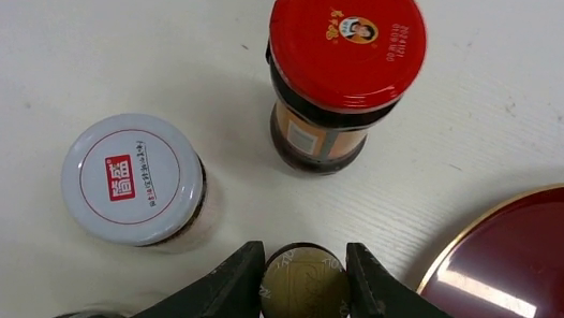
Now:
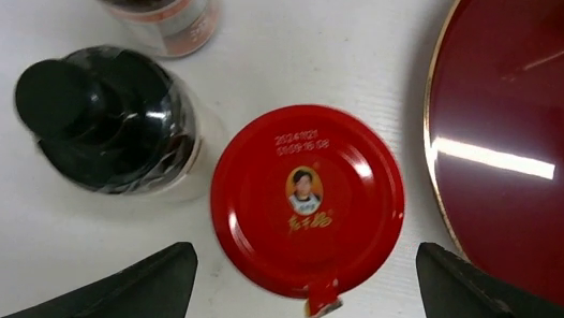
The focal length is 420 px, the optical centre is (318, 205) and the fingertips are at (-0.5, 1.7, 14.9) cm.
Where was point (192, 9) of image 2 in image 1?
[201, 224]
